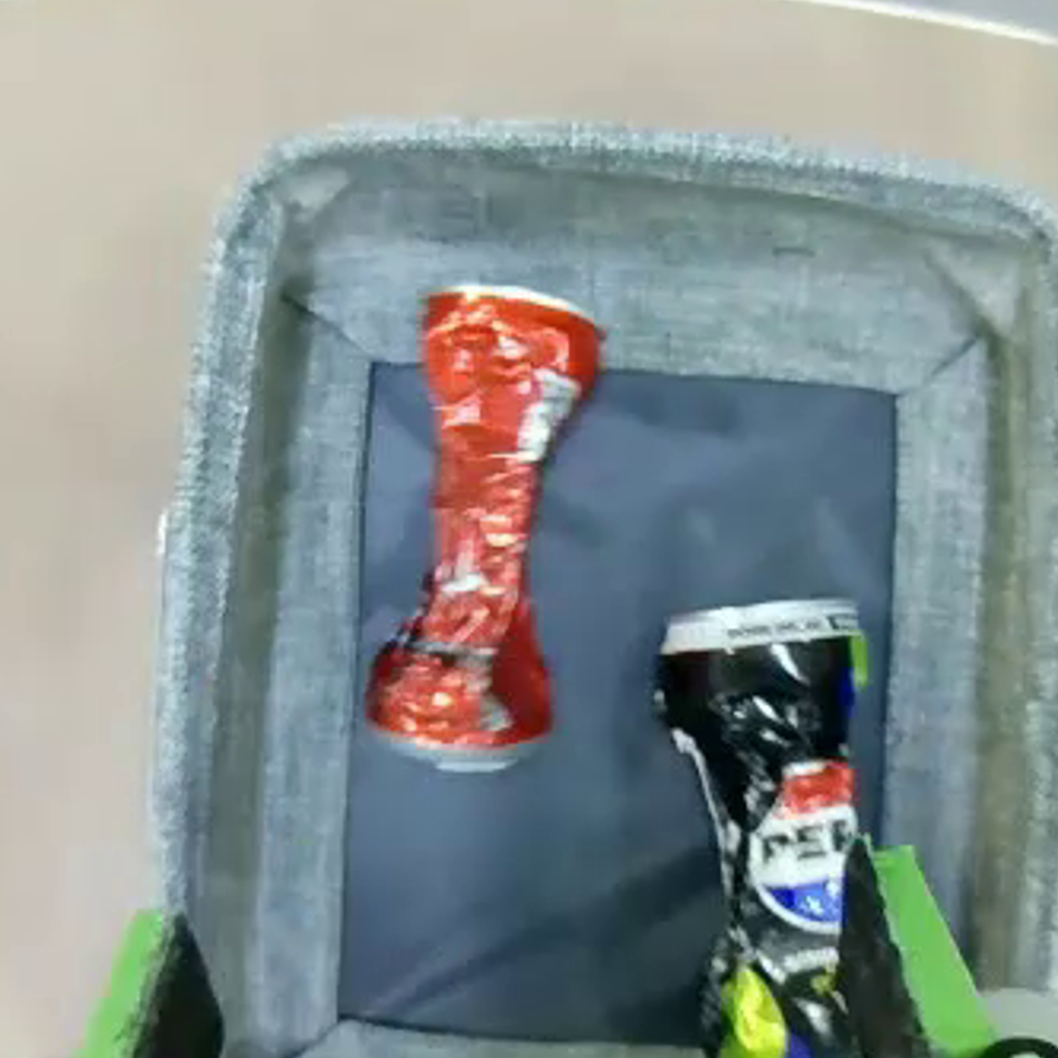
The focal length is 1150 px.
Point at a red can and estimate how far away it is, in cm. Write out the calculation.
Position in the image: (484, 532)
Edges: (451, 766), (515, 291)
Span in pixels = sqrt((515 - 451)^2 + (766 - 291)^2) = 479 px
Real span: about 12.3 cm
Distance = focal length * real span / span in pixels = 1150 * 12.3 / 479 = 29.5 cm
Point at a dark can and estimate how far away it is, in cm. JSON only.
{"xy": [770, 843], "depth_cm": 28.6}
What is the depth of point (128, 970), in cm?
12.3
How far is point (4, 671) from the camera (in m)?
0.35
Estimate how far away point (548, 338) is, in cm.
28.9
